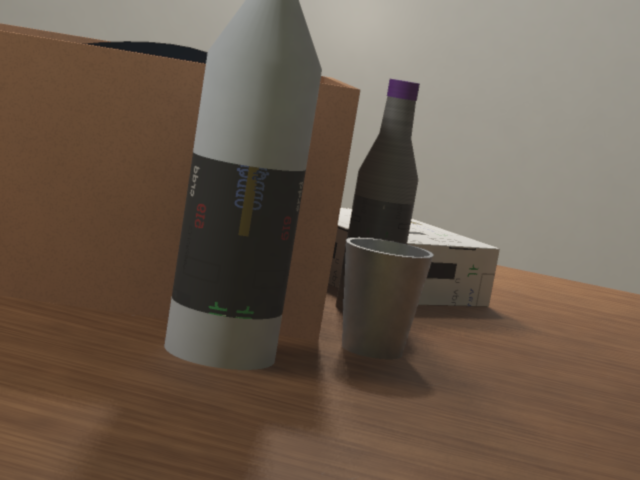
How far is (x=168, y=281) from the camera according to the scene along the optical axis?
1033 mm

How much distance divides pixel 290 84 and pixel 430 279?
0.45 m

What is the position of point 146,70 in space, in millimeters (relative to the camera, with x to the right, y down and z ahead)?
(-144, -141, 1003)

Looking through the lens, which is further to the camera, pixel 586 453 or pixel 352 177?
pixel 352 177

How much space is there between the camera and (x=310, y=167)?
1.03m

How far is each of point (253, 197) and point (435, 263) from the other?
1.403 ft

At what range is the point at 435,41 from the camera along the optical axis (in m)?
4.47

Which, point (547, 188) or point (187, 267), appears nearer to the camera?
point (187, 267)

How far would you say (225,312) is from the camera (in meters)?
0.91

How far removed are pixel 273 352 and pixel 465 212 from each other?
366.8 centimetres

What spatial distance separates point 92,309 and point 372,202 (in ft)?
0.97

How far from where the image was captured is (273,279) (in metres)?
0.92

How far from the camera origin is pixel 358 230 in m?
1.18

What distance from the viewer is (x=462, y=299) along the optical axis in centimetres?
131.5

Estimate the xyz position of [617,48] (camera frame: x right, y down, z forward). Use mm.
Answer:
(1094, -704, 4445)

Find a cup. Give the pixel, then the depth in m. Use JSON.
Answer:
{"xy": [381, 295], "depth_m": 1.009}

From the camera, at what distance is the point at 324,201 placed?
1031mm

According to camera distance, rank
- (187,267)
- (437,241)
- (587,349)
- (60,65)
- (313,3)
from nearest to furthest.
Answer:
(187,267) → (60,65) → (587,349) → (437,241) → (313,3)
